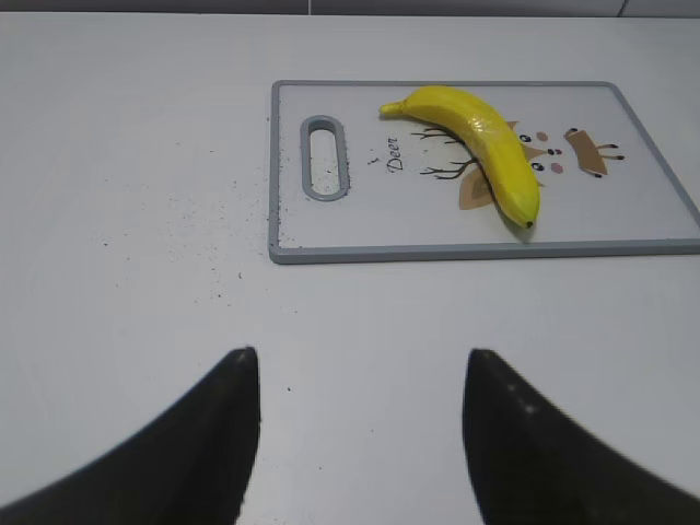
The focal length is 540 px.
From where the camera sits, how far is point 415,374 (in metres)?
0.355

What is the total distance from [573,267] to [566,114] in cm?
18.6

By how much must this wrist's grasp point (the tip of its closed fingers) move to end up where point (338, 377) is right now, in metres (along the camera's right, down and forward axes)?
(-0.012, 0.053, 0.231)

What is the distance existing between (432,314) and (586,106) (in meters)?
0.296

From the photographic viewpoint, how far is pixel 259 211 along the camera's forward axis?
442 mm

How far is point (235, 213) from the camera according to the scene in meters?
0.440

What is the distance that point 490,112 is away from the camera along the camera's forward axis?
0.473 m

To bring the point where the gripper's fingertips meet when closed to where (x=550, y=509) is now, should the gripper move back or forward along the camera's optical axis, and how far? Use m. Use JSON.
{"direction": "back", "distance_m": 0.047}

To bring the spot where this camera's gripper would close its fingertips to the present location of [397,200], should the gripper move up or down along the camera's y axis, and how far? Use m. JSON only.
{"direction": "up", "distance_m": 0.071}

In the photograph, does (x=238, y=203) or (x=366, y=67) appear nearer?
(x=238, y=203)

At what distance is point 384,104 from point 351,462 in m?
0.329

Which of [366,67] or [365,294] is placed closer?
[365,294]

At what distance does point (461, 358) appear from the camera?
0.363 meters

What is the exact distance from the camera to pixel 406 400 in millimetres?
343

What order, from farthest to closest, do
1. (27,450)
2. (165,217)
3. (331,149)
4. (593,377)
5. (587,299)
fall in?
(331,149), (165,217), (587,299), (593,377), (27,450)

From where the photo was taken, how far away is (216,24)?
62.1 centimetres

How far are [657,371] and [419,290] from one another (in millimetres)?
166

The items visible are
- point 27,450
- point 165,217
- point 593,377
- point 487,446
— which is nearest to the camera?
point 487,446

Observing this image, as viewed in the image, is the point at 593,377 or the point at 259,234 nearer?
the point at 593,377

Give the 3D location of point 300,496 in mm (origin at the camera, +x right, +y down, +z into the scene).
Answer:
(-30, 141, 306)

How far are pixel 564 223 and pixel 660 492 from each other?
39.5cm

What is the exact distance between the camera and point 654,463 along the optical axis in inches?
12.73

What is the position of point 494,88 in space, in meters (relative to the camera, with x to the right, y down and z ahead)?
(0.145, -0.162, 0.551)

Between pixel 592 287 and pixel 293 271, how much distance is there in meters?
0.224

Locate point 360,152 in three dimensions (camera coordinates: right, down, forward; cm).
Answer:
(0.7, -8.5, 48.4)

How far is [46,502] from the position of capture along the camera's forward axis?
6.4cm

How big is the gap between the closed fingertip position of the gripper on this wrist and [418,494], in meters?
0.220
